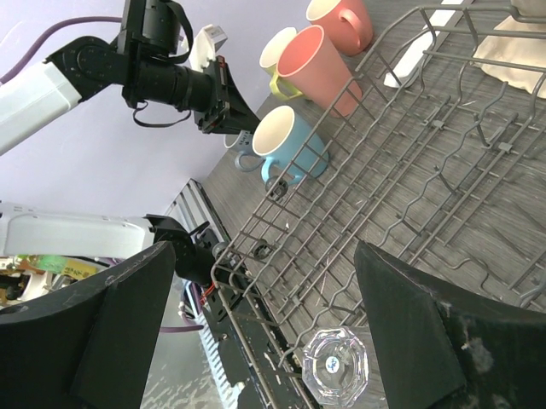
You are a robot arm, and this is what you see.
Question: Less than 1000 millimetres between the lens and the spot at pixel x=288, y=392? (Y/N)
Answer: Y.

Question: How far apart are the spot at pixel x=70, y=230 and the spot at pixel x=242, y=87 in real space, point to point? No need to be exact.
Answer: 502 millimetres.

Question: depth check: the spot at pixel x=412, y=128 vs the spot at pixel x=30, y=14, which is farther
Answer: The spot at pixel x=30, y=14.

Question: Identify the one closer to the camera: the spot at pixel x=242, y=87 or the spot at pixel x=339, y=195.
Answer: The spot at pixel x=339, y=195.

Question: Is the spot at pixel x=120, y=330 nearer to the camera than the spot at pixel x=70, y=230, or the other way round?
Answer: The spot at pixel x=120, y=330.

